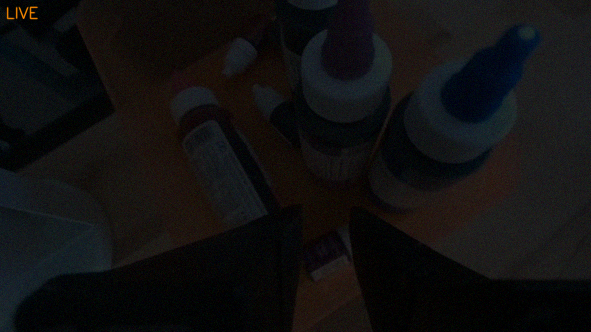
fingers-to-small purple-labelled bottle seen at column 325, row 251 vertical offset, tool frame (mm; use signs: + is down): +36
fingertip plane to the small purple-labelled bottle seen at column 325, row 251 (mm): 29
